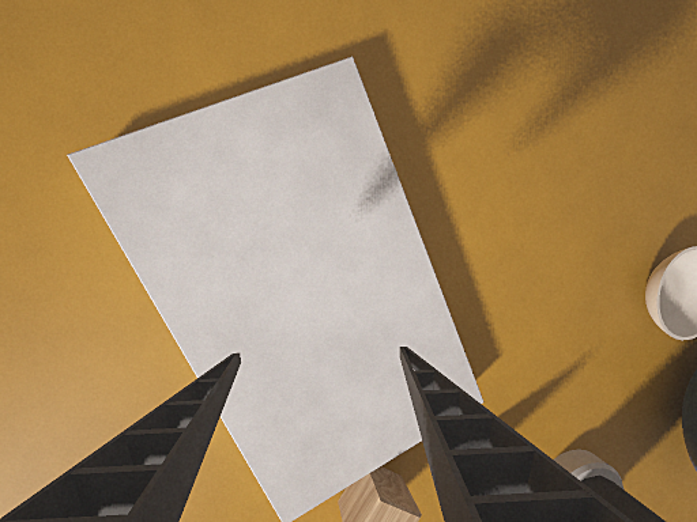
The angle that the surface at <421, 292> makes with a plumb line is 90 degrees.
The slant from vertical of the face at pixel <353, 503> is 0 degrees.
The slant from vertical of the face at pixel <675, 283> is 89 degrees.
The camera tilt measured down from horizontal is 75 degrees.
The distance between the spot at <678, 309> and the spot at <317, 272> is 360 mm.
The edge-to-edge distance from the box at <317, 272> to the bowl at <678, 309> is 181 mm.
